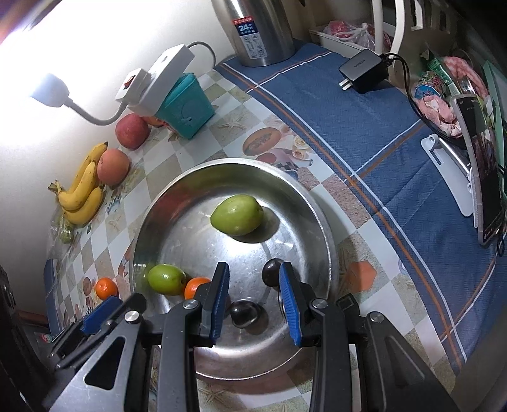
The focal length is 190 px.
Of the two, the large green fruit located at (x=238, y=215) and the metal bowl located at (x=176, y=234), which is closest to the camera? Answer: Going with the large green fruit.
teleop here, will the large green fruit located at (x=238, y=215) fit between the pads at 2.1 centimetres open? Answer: No
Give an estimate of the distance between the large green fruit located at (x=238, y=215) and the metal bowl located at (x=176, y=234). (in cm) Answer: Close to 10.4 centimetres.
